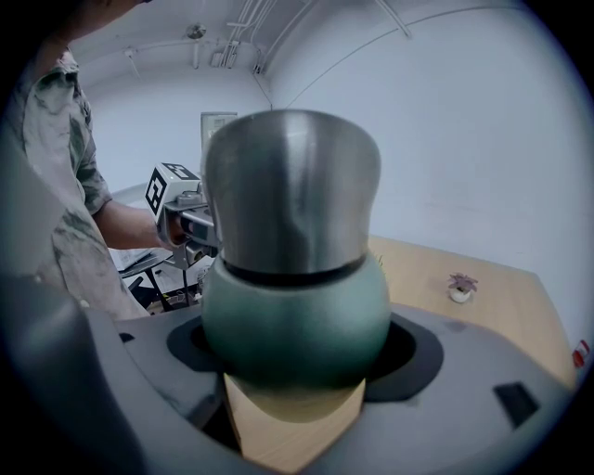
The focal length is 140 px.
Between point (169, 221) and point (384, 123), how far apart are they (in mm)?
1070

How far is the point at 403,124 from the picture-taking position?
0.552m

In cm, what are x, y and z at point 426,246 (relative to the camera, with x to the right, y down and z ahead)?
(71.8, 6.5, 62.6)

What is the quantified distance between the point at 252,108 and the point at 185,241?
221.8 centimetres

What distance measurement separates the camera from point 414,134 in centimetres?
52.6

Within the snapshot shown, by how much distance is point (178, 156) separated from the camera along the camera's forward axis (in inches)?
47.16

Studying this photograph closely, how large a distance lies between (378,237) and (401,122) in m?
0.713

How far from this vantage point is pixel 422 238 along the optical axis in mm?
648

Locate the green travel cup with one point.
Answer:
[294,316]

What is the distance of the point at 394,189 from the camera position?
725mm

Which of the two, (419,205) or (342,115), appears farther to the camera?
(342,115)

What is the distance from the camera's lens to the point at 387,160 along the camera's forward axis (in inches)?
27.83

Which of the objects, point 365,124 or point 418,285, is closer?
point 418,285

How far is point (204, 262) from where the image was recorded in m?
1.618

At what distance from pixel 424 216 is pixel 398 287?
50.9 cm

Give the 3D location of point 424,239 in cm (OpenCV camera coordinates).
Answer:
(71.5, 2.8, 63.9)

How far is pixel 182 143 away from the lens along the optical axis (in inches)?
46.36
